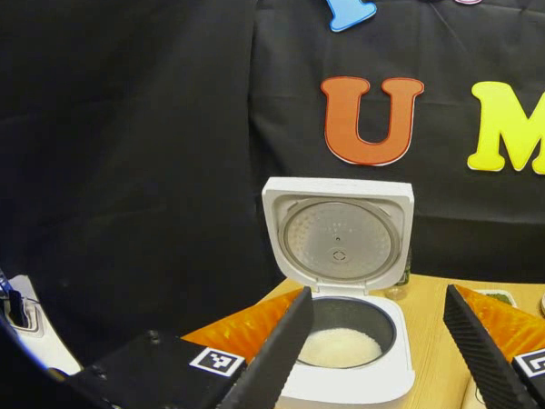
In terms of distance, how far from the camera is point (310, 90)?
0.808 meters

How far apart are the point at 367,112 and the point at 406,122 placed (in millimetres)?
117

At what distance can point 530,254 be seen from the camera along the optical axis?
56.0 centimetres

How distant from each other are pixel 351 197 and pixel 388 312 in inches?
8.92

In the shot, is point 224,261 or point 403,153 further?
point 224,261

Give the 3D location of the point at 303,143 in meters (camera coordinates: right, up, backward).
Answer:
(0.089, 0.204, -0.839)

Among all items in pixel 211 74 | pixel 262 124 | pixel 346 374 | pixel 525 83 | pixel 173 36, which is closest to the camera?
pixel 346 374

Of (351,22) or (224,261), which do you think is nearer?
(351,22)

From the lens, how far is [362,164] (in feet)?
2.528

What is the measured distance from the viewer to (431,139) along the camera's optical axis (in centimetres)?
66.0

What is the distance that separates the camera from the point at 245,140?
0.899 meters

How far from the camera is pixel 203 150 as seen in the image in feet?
2.654

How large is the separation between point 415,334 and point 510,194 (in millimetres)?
491

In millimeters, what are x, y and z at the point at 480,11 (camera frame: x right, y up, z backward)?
(505, 605, -464)

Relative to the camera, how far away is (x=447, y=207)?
0.672 m

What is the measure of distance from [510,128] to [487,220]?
0.980ft

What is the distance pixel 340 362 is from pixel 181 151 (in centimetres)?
66.2

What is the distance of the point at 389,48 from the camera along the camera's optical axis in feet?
2.129

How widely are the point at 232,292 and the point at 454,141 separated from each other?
87.1cm

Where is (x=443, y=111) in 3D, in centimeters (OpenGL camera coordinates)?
(43.6, 27.8, -62.1)

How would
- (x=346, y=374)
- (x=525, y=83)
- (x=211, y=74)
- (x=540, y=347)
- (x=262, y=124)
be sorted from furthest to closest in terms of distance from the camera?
(x=262, y=124) → (x=211, y=74) → (x=525, y=83) → (x=346, y=374) → (x=540, y=347)

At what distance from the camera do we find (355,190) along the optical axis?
379mm

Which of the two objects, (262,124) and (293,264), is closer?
(293,264)
